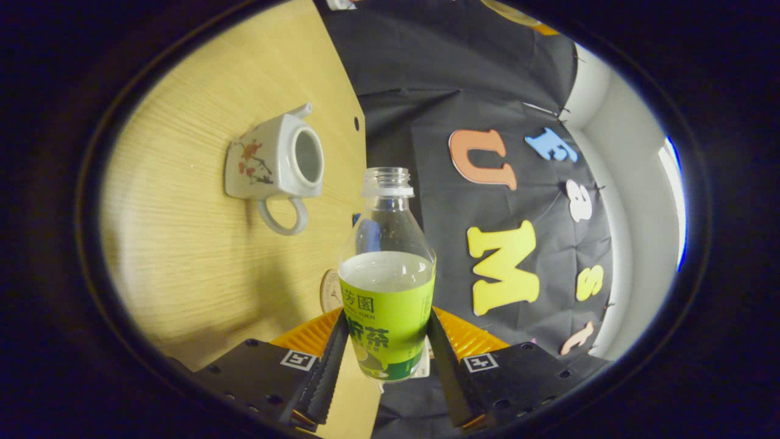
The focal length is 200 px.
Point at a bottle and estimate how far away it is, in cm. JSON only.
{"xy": [388, 256], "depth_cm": 10.6}
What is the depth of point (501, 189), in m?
0.720
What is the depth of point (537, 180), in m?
0.737
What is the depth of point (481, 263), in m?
0.640
